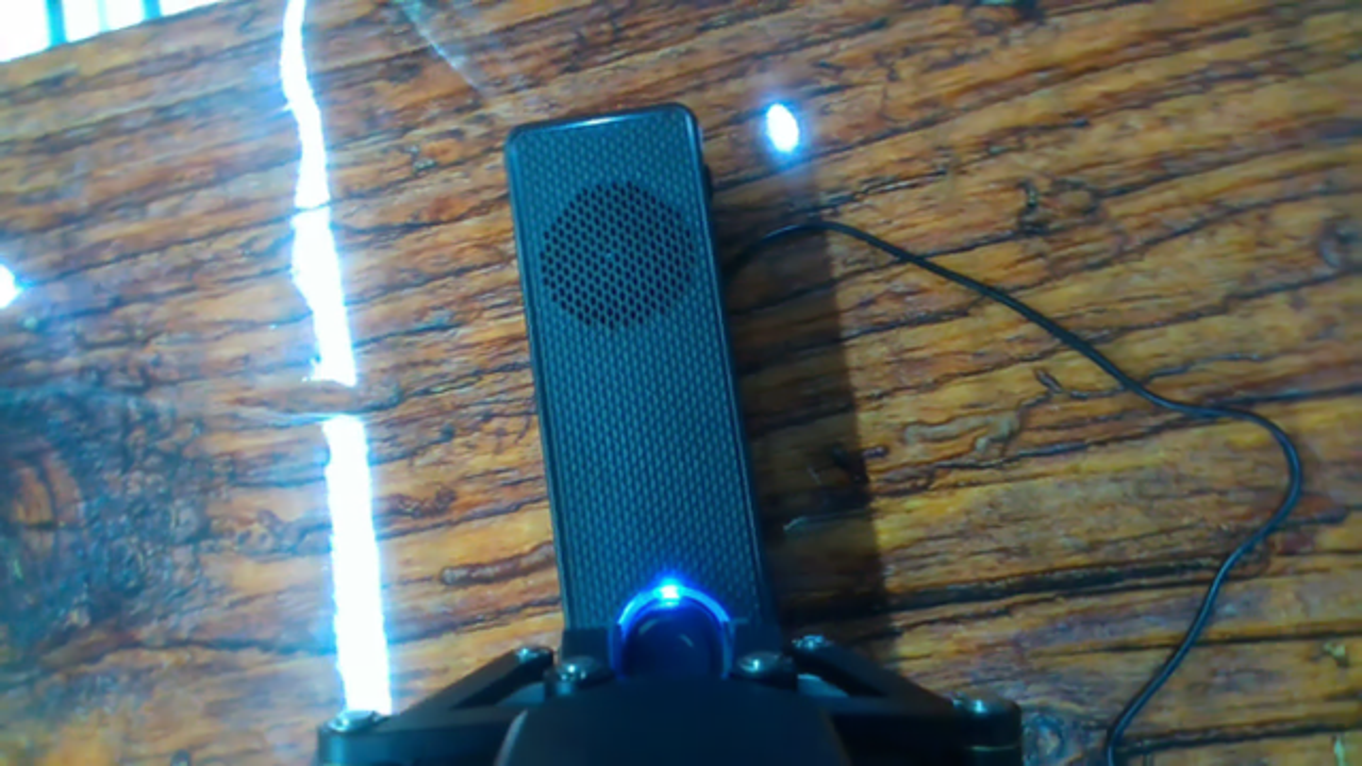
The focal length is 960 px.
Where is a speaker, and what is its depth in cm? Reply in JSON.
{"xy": [635, 386], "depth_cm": 27.2}
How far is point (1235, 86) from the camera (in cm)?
32.0
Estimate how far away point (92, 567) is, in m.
0.353
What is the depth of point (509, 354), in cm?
34.2
